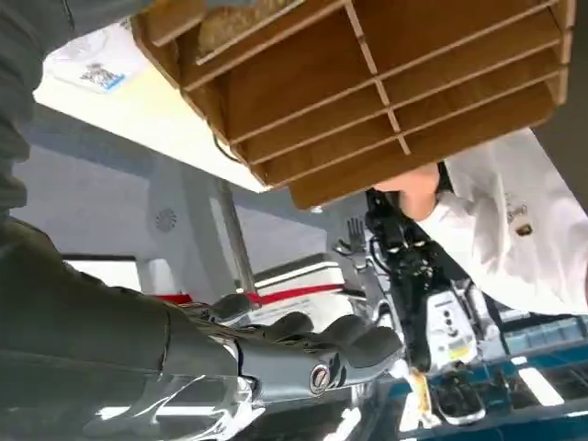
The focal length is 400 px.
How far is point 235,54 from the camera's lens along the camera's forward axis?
20.8 cm

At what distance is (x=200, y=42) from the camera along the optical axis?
199 mm

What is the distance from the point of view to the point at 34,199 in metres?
2.193

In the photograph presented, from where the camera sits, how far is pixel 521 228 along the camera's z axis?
829mm

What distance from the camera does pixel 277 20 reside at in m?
0.200

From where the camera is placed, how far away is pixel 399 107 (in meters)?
0.268

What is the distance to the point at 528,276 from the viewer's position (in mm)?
805

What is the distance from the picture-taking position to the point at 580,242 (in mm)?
774
